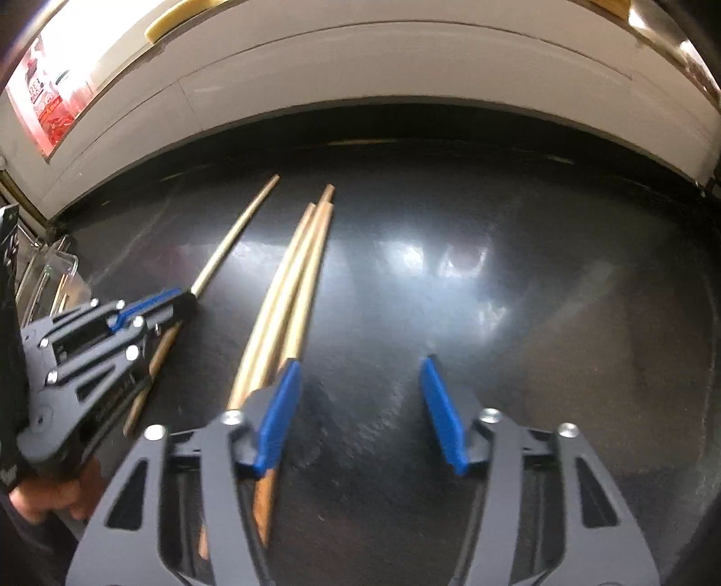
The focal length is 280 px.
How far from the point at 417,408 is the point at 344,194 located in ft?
0.497

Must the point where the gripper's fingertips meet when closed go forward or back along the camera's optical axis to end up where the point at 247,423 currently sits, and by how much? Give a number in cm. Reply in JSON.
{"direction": "back", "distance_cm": 5.6}

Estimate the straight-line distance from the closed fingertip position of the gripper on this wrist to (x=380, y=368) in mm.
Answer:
8

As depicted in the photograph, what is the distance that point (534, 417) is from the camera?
0.352ft

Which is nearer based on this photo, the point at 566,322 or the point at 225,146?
the point at 566,322

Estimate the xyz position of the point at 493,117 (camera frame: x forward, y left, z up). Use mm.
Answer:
(184, -113, 155)

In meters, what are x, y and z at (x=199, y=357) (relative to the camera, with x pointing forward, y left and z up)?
(0.147, 0.101, -0.038)

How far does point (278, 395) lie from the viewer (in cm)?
9.1

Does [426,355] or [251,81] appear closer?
[426,355]

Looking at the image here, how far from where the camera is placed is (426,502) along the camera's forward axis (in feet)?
0.320

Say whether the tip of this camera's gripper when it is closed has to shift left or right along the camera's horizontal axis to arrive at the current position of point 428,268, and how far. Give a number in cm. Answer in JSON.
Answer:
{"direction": "right", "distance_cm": 3.6}

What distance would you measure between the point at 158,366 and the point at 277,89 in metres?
0.252

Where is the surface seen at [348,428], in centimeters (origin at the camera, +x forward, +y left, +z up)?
(12.0, 0.7, -6.2)

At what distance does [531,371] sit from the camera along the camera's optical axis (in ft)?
0.389

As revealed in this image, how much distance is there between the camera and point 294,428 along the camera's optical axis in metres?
0.123

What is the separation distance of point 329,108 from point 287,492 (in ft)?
0.925

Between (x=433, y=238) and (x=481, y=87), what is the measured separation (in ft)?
0.507

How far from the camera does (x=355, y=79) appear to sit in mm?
185

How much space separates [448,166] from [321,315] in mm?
152

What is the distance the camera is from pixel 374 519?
97 mm

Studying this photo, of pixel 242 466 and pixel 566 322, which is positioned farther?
pixel 566 322

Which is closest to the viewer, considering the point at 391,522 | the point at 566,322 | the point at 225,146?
the point at 391,522

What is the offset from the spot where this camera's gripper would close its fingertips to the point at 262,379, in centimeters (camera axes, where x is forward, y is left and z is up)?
(0.4, 5.3, -0.7)

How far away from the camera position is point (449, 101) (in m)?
0.186

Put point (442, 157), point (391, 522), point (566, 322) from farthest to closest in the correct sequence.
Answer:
1. point (442, 157)
2. point (566, 322)
3. point (391, 522)

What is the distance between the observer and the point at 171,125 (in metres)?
0.222

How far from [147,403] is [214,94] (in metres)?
0.284
